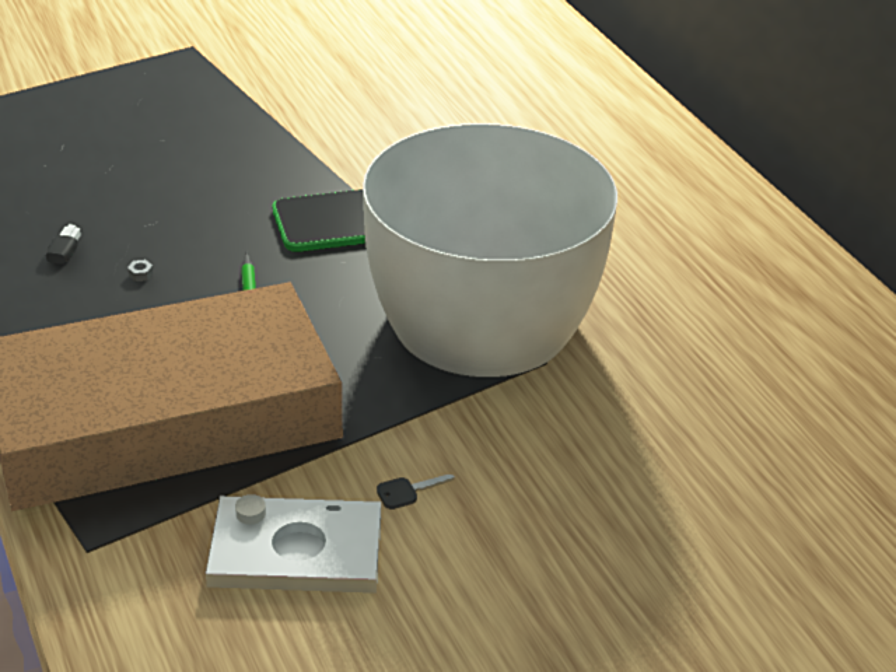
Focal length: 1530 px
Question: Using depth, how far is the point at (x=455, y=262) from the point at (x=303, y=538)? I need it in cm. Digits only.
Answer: 21

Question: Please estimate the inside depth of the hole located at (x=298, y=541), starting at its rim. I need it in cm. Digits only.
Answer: 1

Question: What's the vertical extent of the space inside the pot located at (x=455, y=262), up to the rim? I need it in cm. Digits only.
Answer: 12

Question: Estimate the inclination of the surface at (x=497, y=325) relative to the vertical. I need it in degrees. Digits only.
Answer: 9

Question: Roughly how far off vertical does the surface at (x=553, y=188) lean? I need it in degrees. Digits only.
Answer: 5

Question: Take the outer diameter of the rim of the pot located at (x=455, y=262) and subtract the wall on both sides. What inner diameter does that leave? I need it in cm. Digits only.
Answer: 18

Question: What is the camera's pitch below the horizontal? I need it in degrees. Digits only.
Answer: 38

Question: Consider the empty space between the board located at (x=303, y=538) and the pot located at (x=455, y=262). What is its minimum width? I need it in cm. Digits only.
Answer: 14

